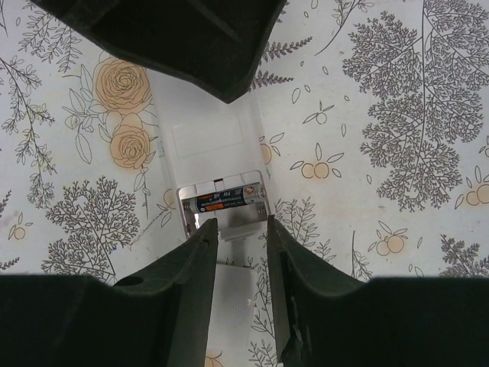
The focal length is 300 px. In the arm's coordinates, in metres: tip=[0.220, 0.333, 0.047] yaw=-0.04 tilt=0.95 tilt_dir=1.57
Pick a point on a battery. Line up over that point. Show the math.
Battery: pixel (248, 194)
Where the gripper would land: (243, 223)
Gap right in the image ≈ 0.002 m
Gap up in the image ≈ 0.016 m
Image right, in the arm's axes = (cos(yaw), sin(yaw)) = (cos(-0.04), sin(-0.04)) = (0.999, -0.040)
Image up, in the arm's axes = (-sin(yaw), cos(yaw)) = (0.040, 0.999)
Move = gap right × image right + gap up × image up = 0.002 × (0.999, -0.040) + 0.016 × (0.040, 0.999) = (0.003, 0.016) m
Goal = tip + move = (0.220, 0.333) + (0.003, 0.016) = (0.223, 0.349) m
Length of the move = √(0.003² + 0.016²) = 0.016 m
Lined up before moving (within 0.02 m)? 0.016 < 0.02, so yes
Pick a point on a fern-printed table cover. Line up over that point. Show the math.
Fern-printed table cover: pixel (370, 89)
Where the gripper would land: (243, 223)
Gap right in the image ≈ 0.076 m
Gap up in the image ≈ 0.080 m
Image right, in the arm's axes = (cos(yaw), sin(yaw)) = (cos(-0.04), sin(-0.04)) = (0.999, -0.040)
Image up, in the arm's axes = (-sin(yaw), cos(yaw)) = (0.040, 0.999)
Move = gap right × image right + gap up × image up = 0.076 × (0.999, -0.040) + 0.080 × (0.040, 0.999) = (0.079, 0.077) m
Goal = tip + move = (0.220, 0.333) + (0.079, 0.077) = (0.299, 0.410) m
Length of the move = √(0.079² + 0.077²) = 0.110 m
Lined up before moving (within 0.02 m)? 0.110 ≥ 0.02, so no
